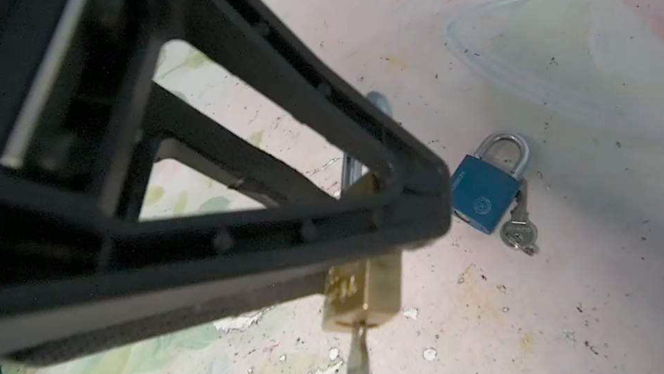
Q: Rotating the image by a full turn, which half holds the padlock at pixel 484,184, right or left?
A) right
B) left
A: A) right
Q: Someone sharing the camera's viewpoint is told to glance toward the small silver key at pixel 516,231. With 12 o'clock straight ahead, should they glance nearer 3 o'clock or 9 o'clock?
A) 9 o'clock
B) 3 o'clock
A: B) 3 o'clock
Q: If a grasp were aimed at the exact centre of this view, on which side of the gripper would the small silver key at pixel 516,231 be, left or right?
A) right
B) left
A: A) right
